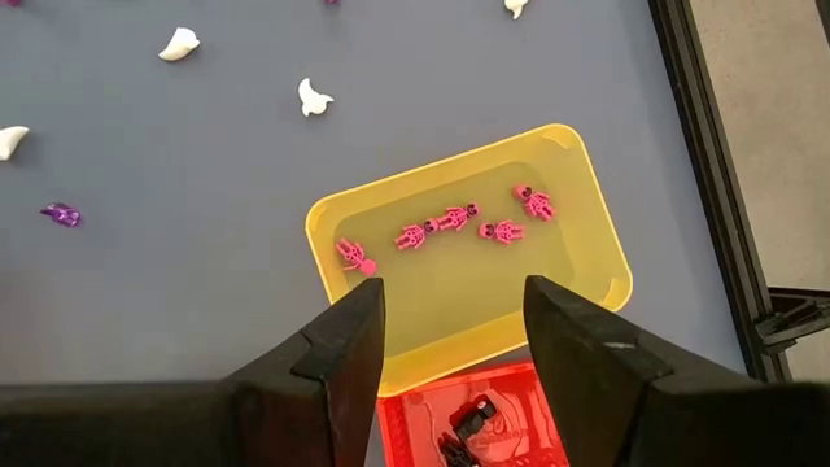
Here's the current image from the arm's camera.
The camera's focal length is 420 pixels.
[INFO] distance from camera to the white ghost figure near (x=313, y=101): 12.6 in
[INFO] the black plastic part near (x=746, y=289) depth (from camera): 12.8 in
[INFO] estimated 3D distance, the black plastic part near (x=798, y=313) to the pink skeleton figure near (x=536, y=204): 8.4 in
